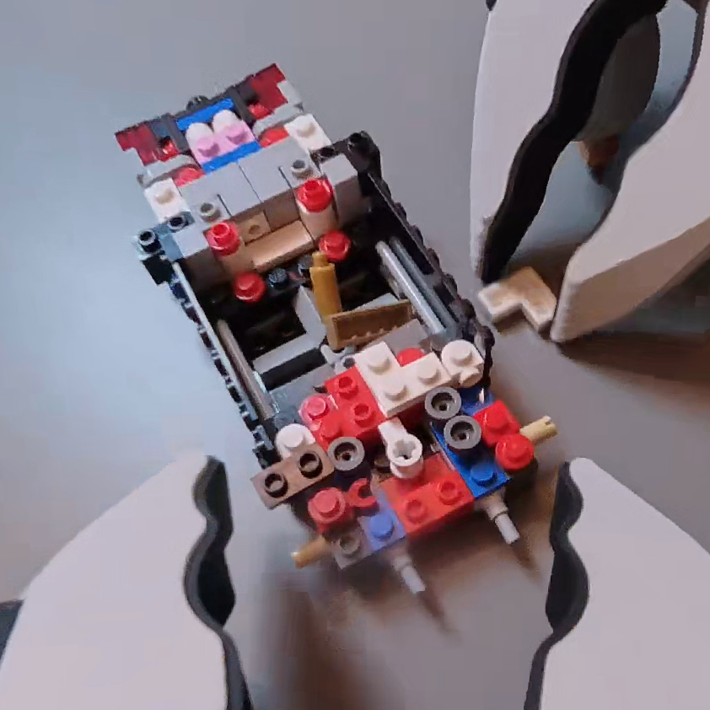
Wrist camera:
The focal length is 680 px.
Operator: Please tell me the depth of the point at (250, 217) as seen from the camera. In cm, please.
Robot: Approx. 17.8 centimetres.
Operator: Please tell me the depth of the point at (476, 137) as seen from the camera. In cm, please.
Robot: Approx. 17.1 centimetres.
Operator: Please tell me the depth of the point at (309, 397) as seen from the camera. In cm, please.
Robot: Approx. 15.5 centimetres.
